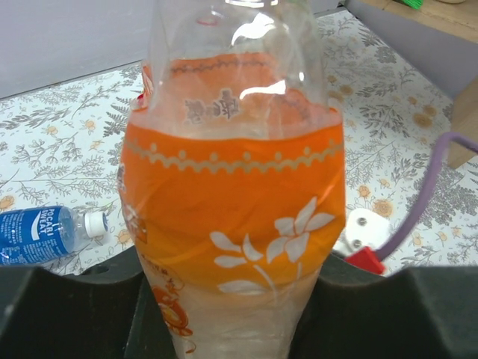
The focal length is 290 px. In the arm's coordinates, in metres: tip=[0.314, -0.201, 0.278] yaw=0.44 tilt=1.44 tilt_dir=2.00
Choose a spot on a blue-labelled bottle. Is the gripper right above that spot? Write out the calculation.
Blue-labelled bottle: at (42, 235)
Spot straight below the gripper: (204, 306)
Offset right in the image ≈ -0.191 m
Offset up in the image ≈ 0.059 m
Image right, in the arm's axes = (cos(yaw), sin(yaw)) = (cos(0.44), sin(0.44)) = (0.905, 0.426)
Image up, in the arm's axes = (-sin(yaw), cos(yaw)) = (-0.426, 0.905)
Move = offset right * image right + offset up * image up = -0.191 * (0.905, 0.426) + 0.059 * (-0.426, 0.905) = (-0.198, -0.028) m
New position = tip + move = (0.314, -0.201) + (-0.198, -0.028) = (0.116, -0.229) m
Length of the move = sqrt((-0.198)^2 + (-0.028)^2) = 0.200 m
Lined up (within 0.02 m)? 0.200 >= 0.02, so no
